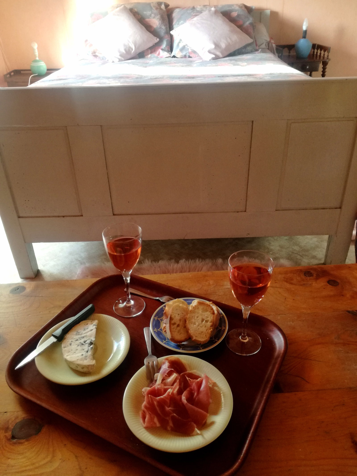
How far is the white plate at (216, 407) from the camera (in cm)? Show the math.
Edges: (122, 403), (233, 403)
Physical size ≈ 17.9 cm
Size in the image = 233 - 122 = 111 px
Focal length ≈ 370 px
Distance = focal length * physical size / size in the image = 370 * 17.9 / 111 = 59.7 cm
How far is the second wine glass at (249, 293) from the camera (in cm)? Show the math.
Edges: (251, 249), (247, 355)
Physical size ≈ 19.6 cm
Size in the image = sqrt((251 - 247)^2 + (355 - 249)^2) = 106 px
Distance = focal length * physical size / size in the image = 370 * 19.6 / 106 = 68.4 cm
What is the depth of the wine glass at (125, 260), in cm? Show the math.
Edges: (121, 222), (126, 317)
Physical size ≈ 20.0 cm
Size in the image = sqrt((126 - 121)^2 + (317 - 222)^2) = 95 px
Distance = focal length * physical size / size in the image = 370 * 20.0 / 95 = 77.9 cm
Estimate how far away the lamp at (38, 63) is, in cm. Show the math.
Edges: (35, 42), (34, 74)
Physical size ≈ 26.0 cm
Size in the image = sqrt((35 - 34)^2 + (74 - 42)^2) = 32 px
Distance = focal length * physical size / size in the image = 370 * 26.0 / 32 = 300.6 cm
